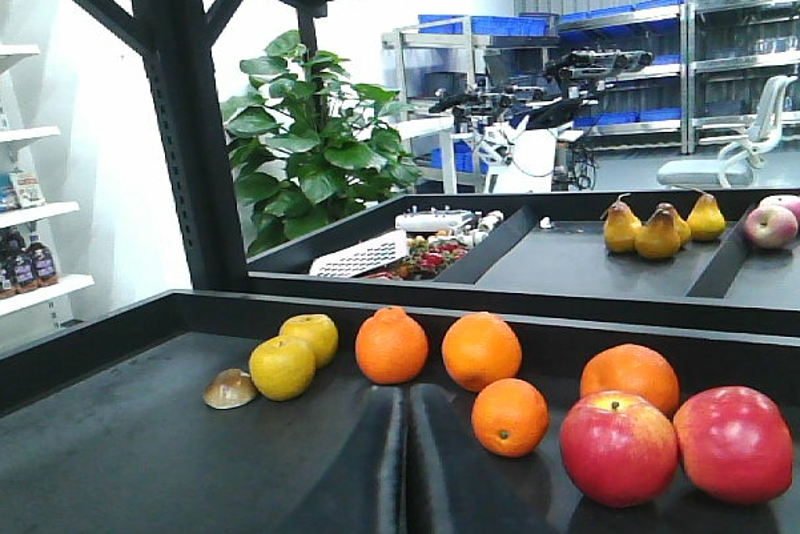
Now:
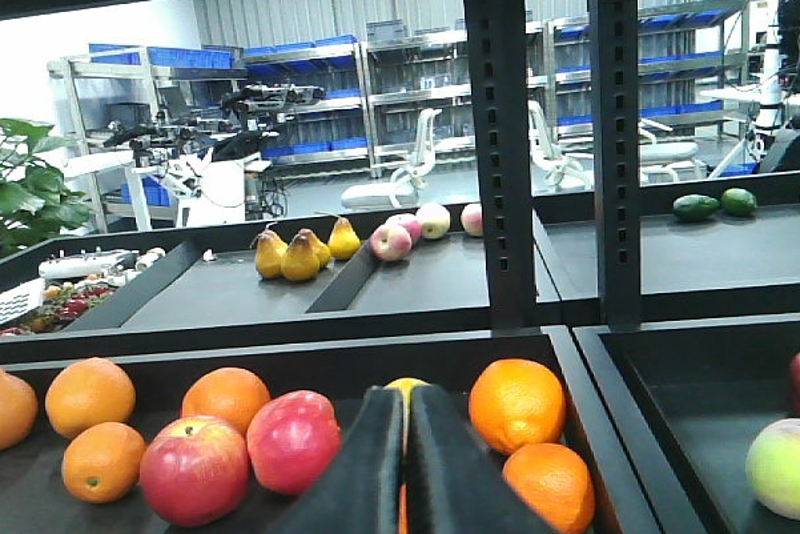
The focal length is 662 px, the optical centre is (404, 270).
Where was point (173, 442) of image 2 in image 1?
[602, 416]
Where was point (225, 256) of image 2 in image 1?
[564, 225]
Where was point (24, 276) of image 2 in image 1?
[384, 226]
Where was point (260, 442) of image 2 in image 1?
[698, 435]
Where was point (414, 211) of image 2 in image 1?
[796, 192]
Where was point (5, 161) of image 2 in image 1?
[355, 123]
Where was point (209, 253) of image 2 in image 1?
[546, 221]
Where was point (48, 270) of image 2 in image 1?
[404, 223]
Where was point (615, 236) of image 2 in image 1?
out of view
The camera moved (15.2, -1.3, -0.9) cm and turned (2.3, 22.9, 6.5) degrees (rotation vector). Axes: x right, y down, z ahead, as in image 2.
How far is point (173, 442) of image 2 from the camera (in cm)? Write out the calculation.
Match in image 1: (602, 416)
Lens distortion: small
Corrected for the turn = (602, 416) rotated by (-2.3, -22.9, -6.5) degrees = (349, 430)
Parallax in x = 349 - 173 = 176 px
Pixels from centre = 349 - 404 = -55 px
Depth = (focal length · move right - pixels from centre · move ahead) / parallax = (662 · 15.2 - (-55) · (-0.9)) / 176 = (10062.4 - 49.5) / 176 = 10012.9 / 176 = 56.9 cm
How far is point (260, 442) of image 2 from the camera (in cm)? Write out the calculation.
Match in image 1: (698, 435)
Lens distortion: small
Corrected for the turn = (698, 435) rotated by (-2.3, -22.9, -6.5) degrees = (434, 430)
Parallax in x = 434 - 260 = 174 px
Pixels from centre = 434 - 404 = 30 px
Depth = (focal length · move right - pixels from centre · move ahead) / parallax = (662 · 15.2 - 30 · (-0.9)) / 174 = (10062.4 - (-27)) / 174 = 10089.4 / 174 = 58.0 cm
